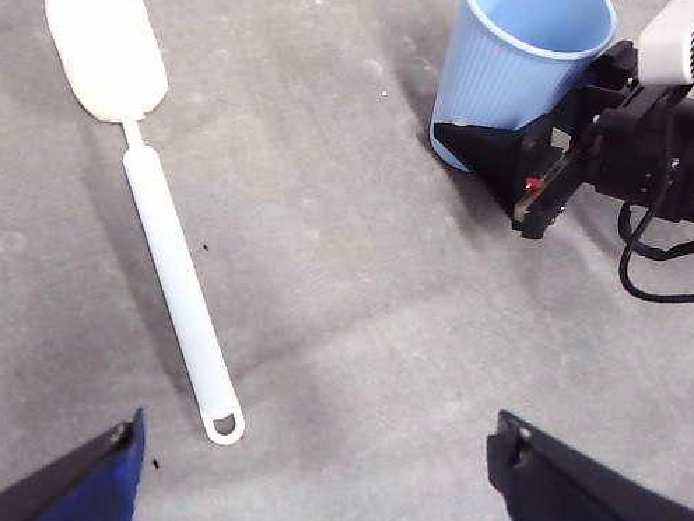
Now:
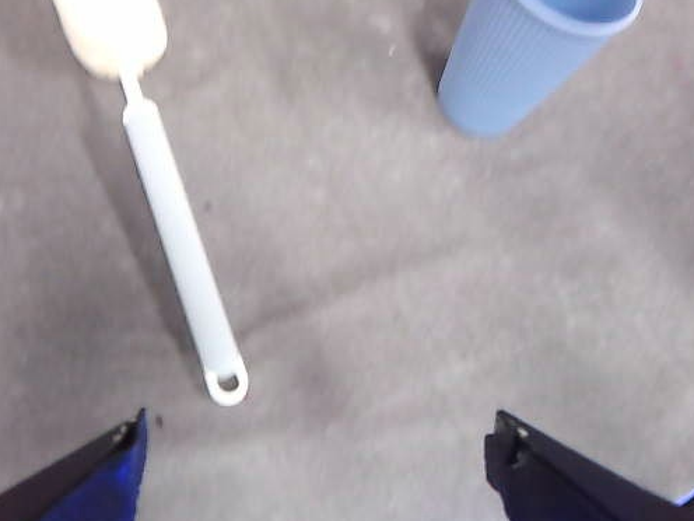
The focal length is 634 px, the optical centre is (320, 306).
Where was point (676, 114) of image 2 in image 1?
hidden
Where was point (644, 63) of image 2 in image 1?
hidden
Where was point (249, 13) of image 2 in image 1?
[247, 58]
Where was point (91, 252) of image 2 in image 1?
[90, 294]
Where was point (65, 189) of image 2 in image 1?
[65, 232]
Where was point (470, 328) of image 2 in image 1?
[464, 366]
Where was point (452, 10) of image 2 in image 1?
[444, 54]
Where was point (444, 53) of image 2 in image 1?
[433, 94]
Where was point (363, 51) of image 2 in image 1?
[357, 94]
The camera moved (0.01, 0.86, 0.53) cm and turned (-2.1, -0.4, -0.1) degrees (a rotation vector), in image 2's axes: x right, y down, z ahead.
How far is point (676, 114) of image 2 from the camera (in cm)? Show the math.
In image 1: hidden, so can't triangulate
Depth ~ 45.4 cm
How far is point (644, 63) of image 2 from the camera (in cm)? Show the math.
In image 1: hidden, so can't triangulate
Depth ~ 46.7 cm
